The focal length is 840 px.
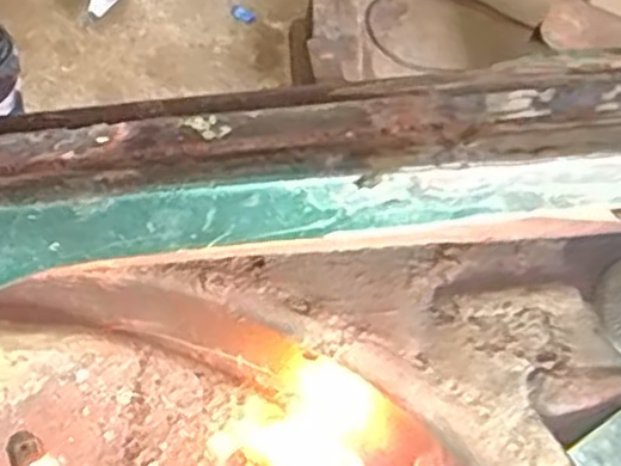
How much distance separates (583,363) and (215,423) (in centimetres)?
23.7

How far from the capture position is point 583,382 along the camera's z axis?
0.511m

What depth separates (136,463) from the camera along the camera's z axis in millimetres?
576

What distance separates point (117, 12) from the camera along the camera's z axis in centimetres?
171.4

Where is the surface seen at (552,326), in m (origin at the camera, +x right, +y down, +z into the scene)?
(0.133, 0.055, 0.525)

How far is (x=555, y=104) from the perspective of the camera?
0.285m

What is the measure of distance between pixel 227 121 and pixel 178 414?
0.377m

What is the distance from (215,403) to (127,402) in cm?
6.4

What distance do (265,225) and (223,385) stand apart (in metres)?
0.345

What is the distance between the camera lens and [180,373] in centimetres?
58.9

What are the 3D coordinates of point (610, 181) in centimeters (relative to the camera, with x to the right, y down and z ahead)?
(9.0, -1.6, 29.2)

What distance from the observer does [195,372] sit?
58.6cm

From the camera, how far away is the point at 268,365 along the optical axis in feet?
1.854

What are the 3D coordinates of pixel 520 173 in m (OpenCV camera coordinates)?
(0.060, -0.017, 0.274)

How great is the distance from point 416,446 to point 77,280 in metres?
0.227

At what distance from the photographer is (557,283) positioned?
1.768ft

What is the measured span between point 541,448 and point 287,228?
0.284 metres

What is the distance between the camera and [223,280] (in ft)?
1.650
